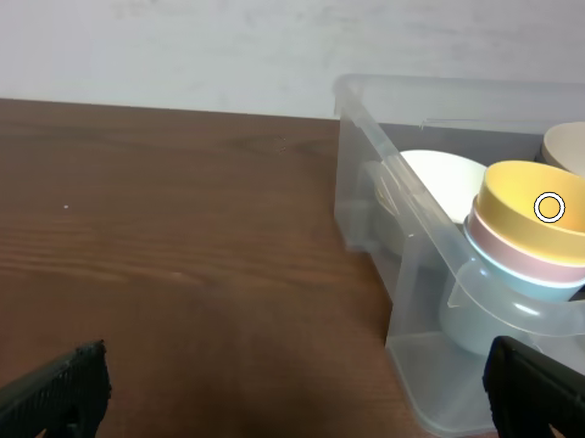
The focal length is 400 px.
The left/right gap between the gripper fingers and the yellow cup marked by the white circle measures 15.8 cm right.
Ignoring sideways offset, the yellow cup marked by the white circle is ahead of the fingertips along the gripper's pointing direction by 14.7 cm.
